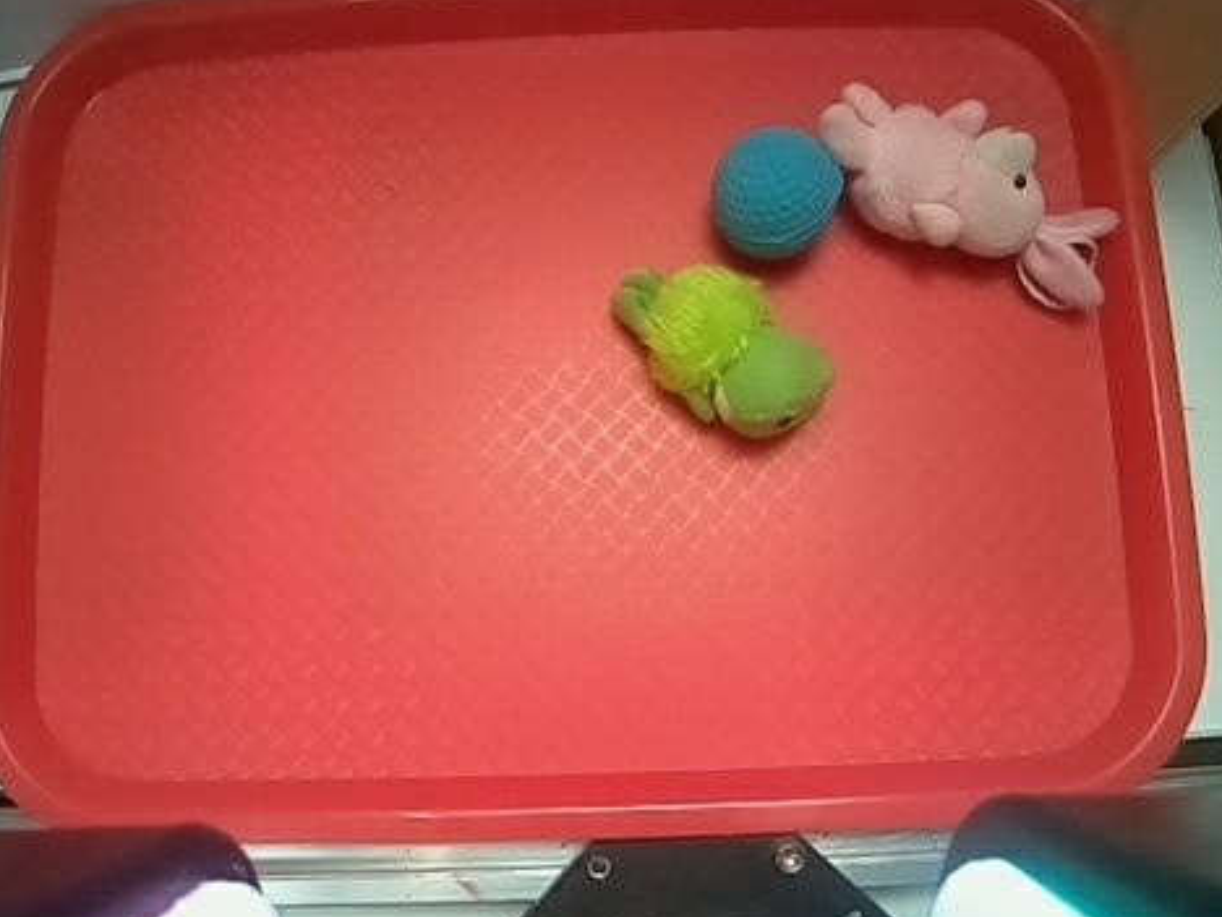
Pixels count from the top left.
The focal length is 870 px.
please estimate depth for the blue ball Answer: It's 27.0 cm away.
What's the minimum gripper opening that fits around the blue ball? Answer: Close to 4.1 cm.
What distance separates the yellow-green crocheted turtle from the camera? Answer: I'd estimate 26.9 cm.
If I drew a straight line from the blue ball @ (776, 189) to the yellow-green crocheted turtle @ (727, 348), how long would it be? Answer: Looks like 5.4 cm.
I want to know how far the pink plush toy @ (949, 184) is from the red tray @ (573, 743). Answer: Close to 22.0 cm.
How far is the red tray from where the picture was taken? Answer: Around 28.6 cm.
